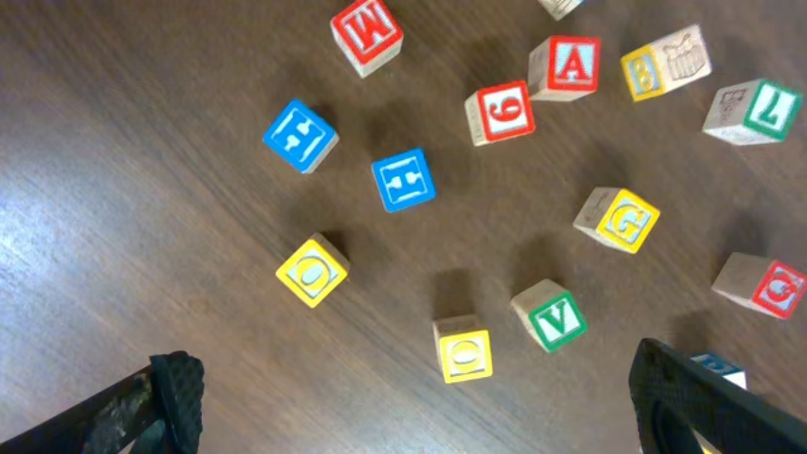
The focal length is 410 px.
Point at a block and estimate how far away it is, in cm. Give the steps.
Location: (668, 63)
Edges: (656, 40), (677, 88)
Span in pixels = sqrt((677 - 656)^2 + (88 - 40)^2) = 52 px
Actual span: about 3.1 cm
Distance from the camera = focal length * actual span / span in pixels = 410 * 3.1 / 52 = 24.4 cm
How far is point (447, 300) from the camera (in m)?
0.278
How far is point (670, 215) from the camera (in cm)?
28.2
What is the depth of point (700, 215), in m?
0.284
